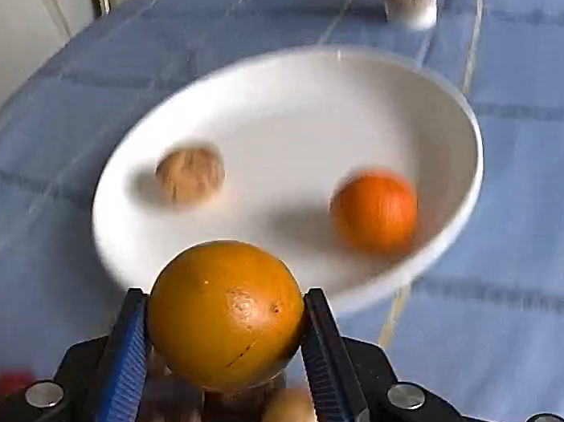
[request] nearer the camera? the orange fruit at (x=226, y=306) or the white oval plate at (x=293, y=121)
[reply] The orange fruit.
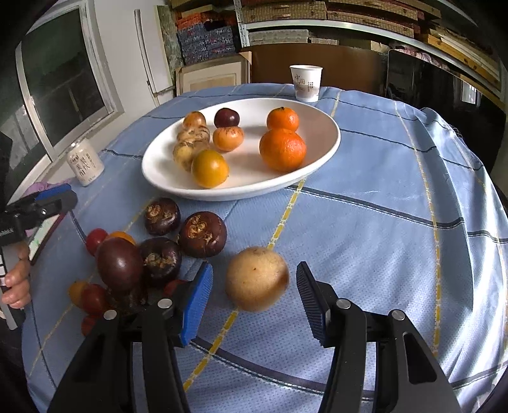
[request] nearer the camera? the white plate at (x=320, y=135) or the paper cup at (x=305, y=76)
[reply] The white plate.
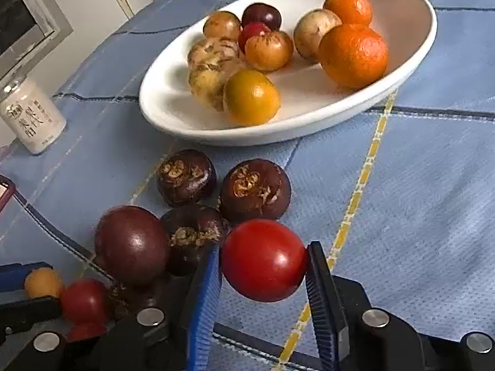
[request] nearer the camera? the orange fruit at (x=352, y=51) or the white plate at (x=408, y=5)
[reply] The orange fruit.
